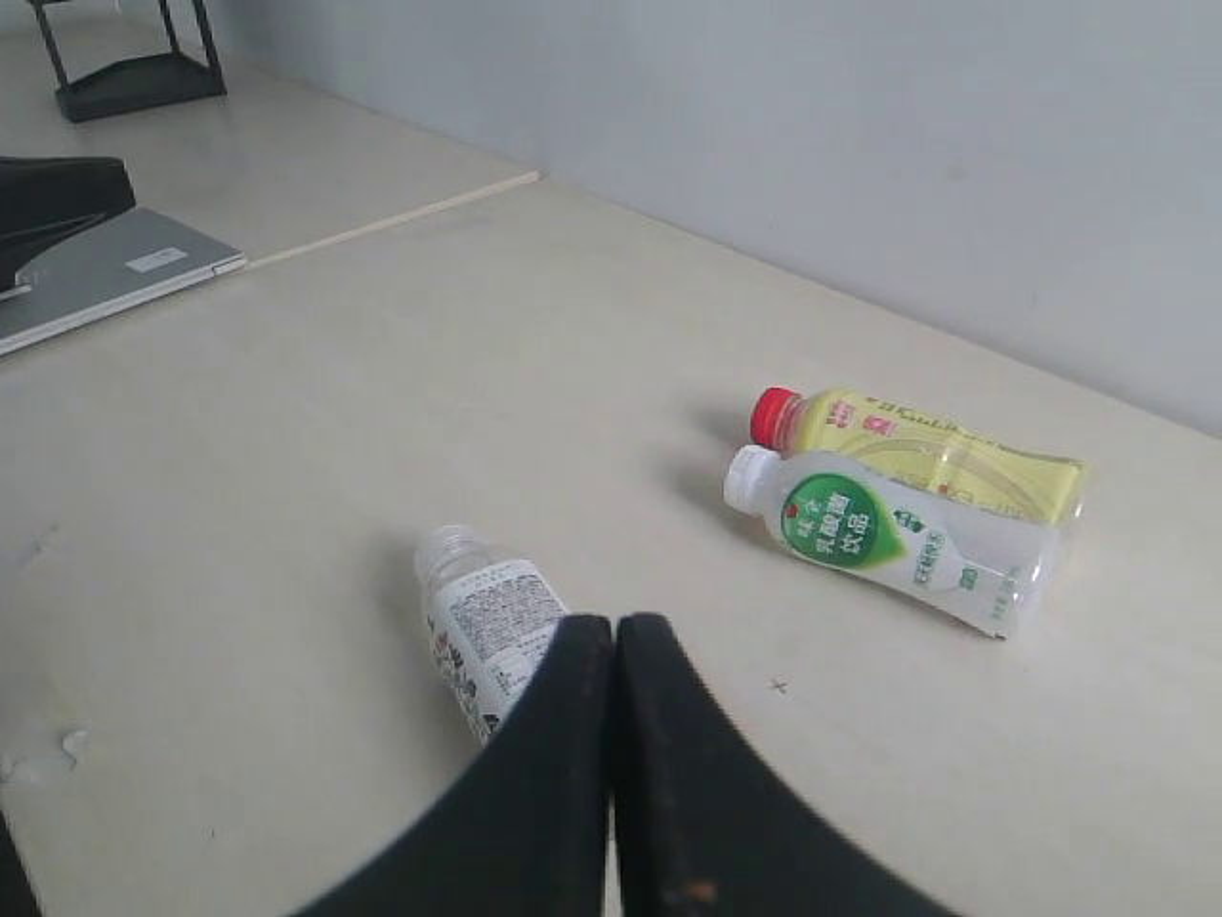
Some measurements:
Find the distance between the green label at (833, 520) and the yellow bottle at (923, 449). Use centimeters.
8.1 centimeters
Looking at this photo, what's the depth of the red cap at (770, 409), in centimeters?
62.4 centimeters
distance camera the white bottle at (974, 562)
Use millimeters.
486 millimeters
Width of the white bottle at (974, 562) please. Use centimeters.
5.6 centimeters
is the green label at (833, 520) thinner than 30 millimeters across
no
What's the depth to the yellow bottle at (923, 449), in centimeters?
55.7 centimeters
